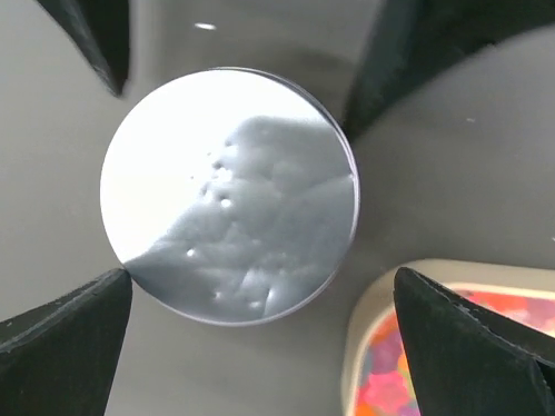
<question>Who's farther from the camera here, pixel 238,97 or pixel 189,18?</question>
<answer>pixel 189,18</answer>
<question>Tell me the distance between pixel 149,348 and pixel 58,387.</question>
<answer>126 mm</answer>
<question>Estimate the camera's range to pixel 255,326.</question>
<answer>211 mm</answer>
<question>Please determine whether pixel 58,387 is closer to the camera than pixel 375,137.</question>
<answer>yes</answer>
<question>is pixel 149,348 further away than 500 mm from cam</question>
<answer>no</answer>
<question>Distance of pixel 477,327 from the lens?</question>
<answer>94 mm</answer>
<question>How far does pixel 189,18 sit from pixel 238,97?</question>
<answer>83 mm</answer>
